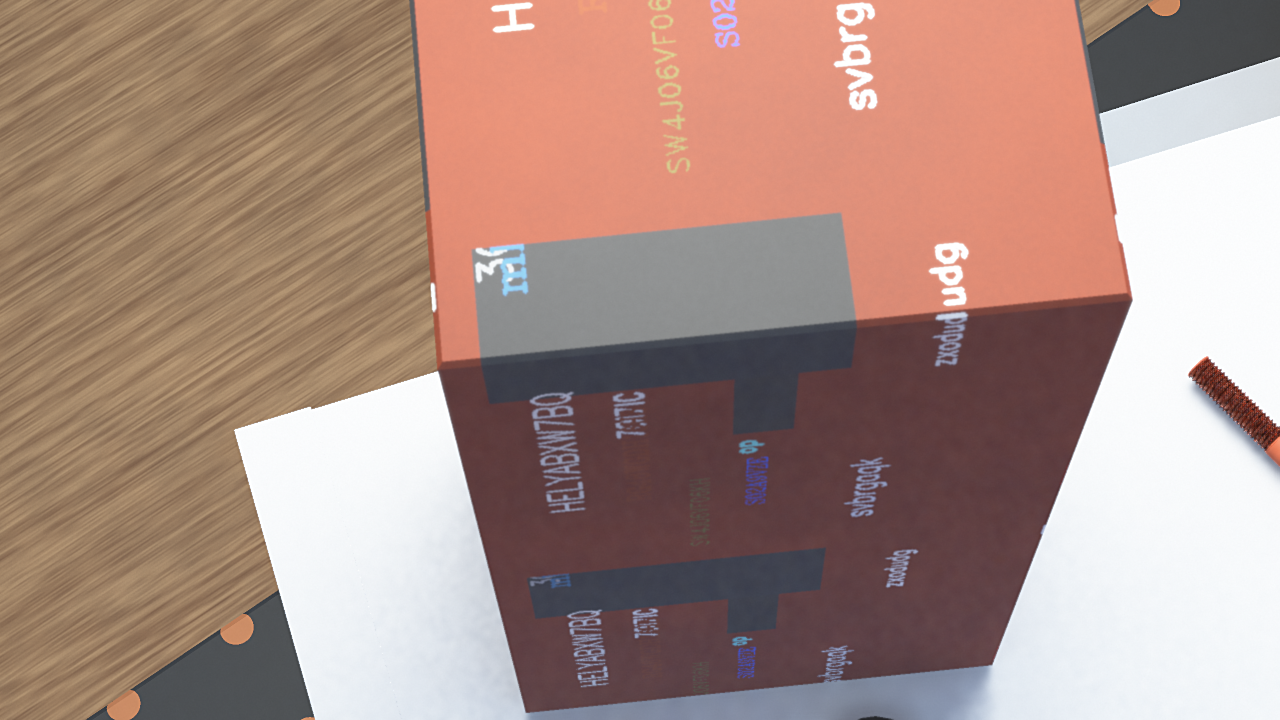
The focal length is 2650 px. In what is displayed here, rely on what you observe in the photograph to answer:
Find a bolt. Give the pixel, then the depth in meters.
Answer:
[1238,406], 0.530 meters

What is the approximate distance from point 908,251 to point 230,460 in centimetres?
132.9

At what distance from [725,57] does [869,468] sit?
7.3 centimetres

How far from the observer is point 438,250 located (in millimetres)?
351

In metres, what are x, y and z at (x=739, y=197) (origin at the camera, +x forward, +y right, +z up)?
(0.353, 0.013, 0.022)

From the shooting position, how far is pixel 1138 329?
544 mm

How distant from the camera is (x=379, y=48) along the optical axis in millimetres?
1748

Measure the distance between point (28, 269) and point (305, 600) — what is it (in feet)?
3.996

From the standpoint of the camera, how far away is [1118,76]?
3.034ft

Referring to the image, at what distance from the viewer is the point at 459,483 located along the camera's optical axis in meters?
0.535

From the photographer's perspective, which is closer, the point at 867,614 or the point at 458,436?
the point at 458,436

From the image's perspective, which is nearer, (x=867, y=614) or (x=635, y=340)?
(x=635, y=340)

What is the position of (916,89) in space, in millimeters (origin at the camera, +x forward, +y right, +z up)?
(358, 37, 37)

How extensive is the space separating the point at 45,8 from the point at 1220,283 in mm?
1341

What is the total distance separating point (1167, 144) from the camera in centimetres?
91.4

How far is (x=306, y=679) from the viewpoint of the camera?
520mm

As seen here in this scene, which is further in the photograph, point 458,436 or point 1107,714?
point 1107,714

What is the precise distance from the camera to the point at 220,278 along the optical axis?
1.690 metres
